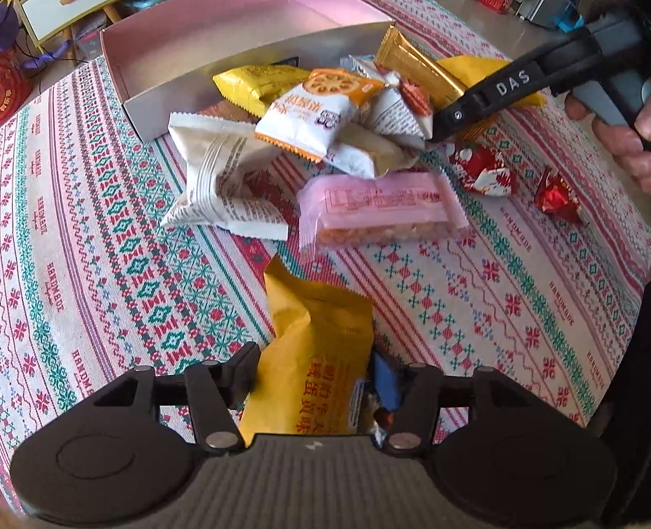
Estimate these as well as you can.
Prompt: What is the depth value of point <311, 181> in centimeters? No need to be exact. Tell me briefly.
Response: About 18 centimetres.

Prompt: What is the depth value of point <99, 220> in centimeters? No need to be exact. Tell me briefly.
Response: About 18 centimetres.

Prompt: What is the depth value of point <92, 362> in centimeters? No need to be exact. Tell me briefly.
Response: About 14 centimetres.

